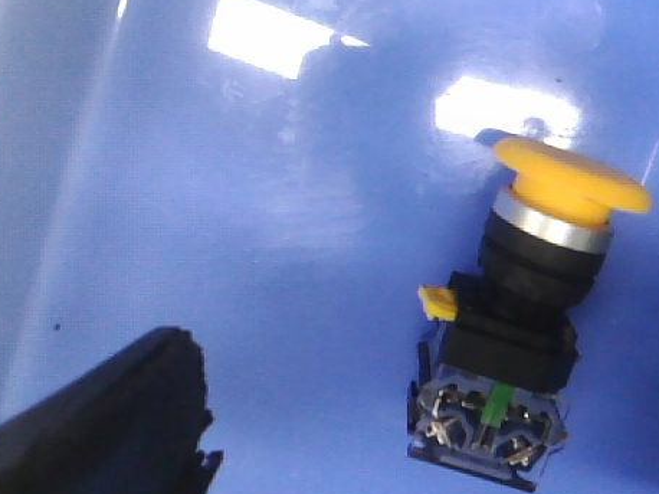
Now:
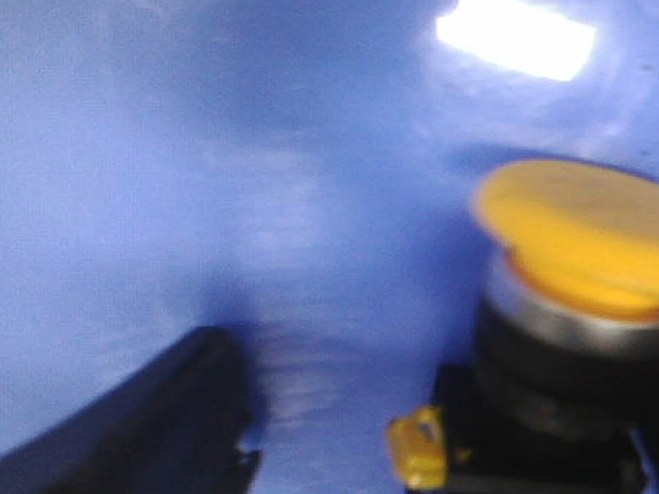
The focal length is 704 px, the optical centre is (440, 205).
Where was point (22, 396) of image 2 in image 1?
[169, 289]
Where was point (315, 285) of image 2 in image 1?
[357, 219]
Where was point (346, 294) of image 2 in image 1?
[376, 226]
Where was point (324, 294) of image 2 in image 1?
[362, 225]
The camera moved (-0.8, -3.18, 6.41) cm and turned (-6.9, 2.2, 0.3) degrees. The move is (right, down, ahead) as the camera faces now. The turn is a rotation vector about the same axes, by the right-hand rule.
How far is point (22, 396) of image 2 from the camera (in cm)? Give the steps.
Same point in image 1: (169, 289)
Lens distortion: small
With the camera's turn undone = (169, 289) rotated by (6.9, -2.2, -0.3) degrees = (140, 206)
Disparity in y = 206 - 396 = -190 px
Pixels from centre = 206 - 205 = 1 px
Depth = (focal length × move down - pixels from centre × move ahead) / disparity = (704 × (-3.18) - 1 × 6.41) / (-190) = (-2238.72 - 6.41) / (-190) = -2245.13 / (-190) = 11.8 cm
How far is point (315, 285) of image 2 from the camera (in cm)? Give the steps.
Same point in image 1: (357, 219)
Lens distortion: small
With the camera's turn undone = (357, 219) rotated by (6.9, -2.2, -0.3) degrees = (329, 134)
Disparity in y = 134 - 285 = -151 px
Pixels from centre = 134 - 205 = -71 px
Depth = (focal length × move down - pixels from centre × move ahead) / disparity = (704 × (-3.18) - (-71) × 6.41) / (-151) = (-2238.72 - (-455.11)) / (-151) = -1783.61 / (-151) = 11.8 cm
